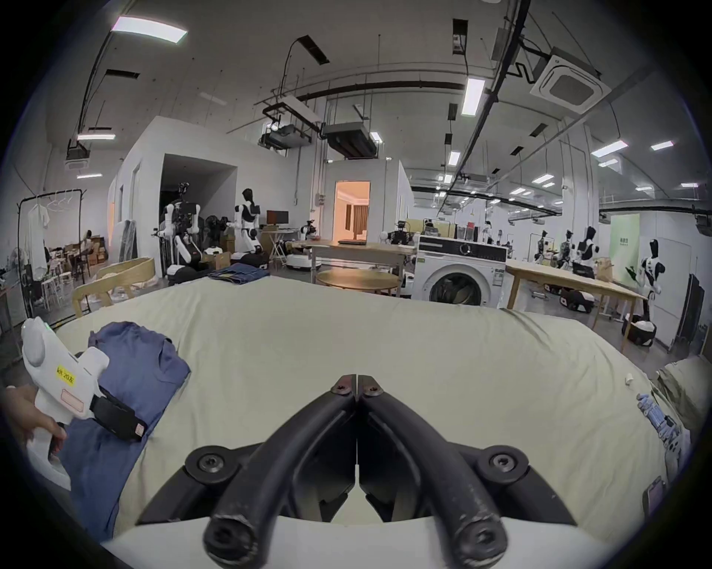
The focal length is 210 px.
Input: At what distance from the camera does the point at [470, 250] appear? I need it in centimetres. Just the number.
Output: 115.3
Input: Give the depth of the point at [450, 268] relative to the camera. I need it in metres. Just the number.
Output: 1.217
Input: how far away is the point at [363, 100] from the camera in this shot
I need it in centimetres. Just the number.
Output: 493.4
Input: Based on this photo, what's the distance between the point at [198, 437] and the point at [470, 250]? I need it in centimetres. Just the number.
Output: 139.4
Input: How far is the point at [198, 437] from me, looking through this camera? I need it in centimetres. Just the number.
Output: 18.9
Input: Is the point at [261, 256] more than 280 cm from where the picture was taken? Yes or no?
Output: Yes.
